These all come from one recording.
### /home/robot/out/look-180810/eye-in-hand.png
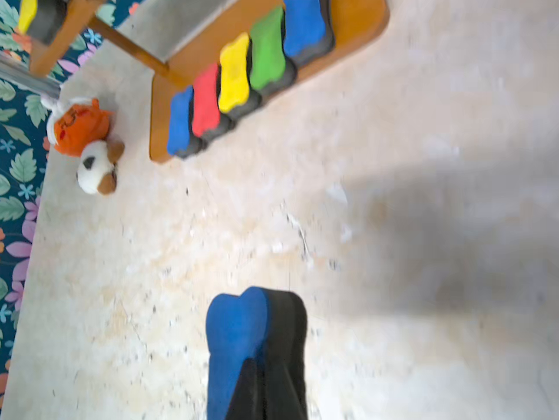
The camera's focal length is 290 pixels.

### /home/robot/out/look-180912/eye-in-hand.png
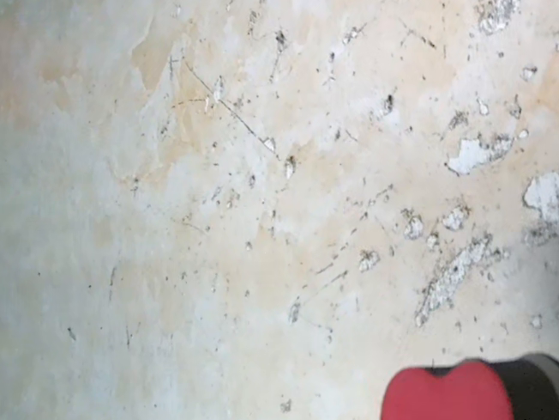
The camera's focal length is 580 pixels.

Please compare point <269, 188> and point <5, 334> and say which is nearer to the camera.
Point <269, 188> is in front.
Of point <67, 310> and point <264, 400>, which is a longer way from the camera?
The farther one is point <67, 310>.
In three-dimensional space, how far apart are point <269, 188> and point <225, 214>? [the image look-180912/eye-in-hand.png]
About 3.3 cm apart.
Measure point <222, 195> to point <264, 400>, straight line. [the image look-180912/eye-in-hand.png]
approx 8.1 cm
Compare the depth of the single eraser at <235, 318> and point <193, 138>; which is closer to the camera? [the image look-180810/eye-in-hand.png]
Pretty sure it's the single eraser at <235, 318>.
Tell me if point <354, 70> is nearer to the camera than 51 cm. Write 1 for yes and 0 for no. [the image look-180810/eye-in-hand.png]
1
